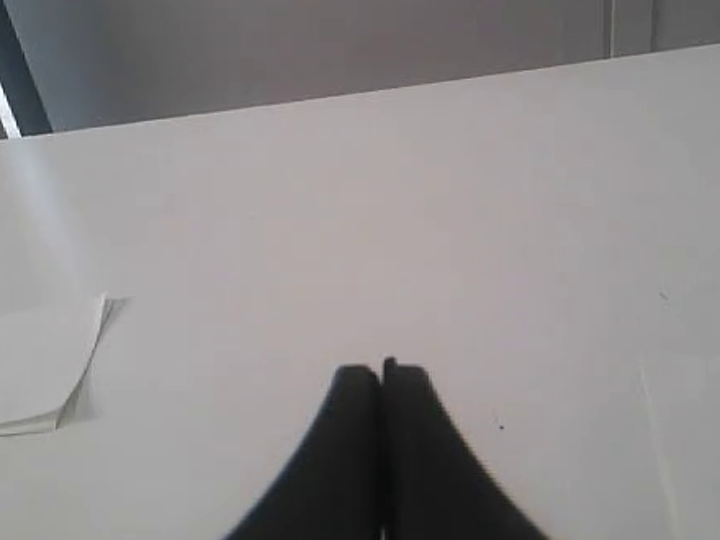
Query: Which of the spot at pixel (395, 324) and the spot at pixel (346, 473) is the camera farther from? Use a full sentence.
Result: For the spot at pixel (395, 324) versus the spot at pixel (346, 473), the deeper object is the spot at pixel (395, 324).
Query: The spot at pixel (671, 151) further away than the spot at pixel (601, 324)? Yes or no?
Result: Yes.
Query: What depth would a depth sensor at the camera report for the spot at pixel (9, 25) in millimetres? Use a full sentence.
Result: The distance from the camera to the spot at pixel (9, 25) comes out to 1007 mm.
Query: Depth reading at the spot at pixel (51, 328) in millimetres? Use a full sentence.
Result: The photo places the spot at pixel (51, 328) at a depth of 482 mm.
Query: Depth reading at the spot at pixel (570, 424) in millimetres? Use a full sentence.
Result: From the lens, the spot at pixel (570, 424) is about 359 mm away.
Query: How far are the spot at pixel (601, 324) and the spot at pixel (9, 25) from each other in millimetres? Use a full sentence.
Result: The real-world distance between the spot at pixel (601, 324) and the spot at pixel (9, 25) is approximately 887 mm.
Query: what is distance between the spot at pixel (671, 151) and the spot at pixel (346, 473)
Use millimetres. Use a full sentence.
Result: The vector from the spot at pixel (671, 151) to the spot at pixel (346, 473) has a length of 530 mm.
